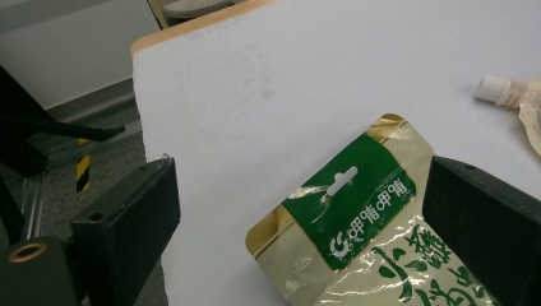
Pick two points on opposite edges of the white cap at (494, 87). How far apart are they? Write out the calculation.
Real span ≈ 1.8 cm
Opposite edges: (490, 101), (497, 78)
Span in the image = √((497 - 490)² + (101 - 78)²) = 24 px
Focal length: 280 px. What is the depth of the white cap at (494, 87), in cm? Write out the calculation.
Distance from the camera = focal length · real span / span in the image = 280 · 1.8 / 24 = 21.0 cm
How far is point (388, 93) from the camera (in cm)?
23.9
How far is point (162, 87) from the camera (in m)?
0.30
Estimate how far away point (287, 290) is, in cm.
14.1
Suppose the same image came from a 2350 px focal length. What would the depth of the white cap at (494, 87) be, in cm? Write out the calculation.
Distance from the camera = focal length · real span / span in the image = 2350 · 1.8 / 24 = 176.2 cm
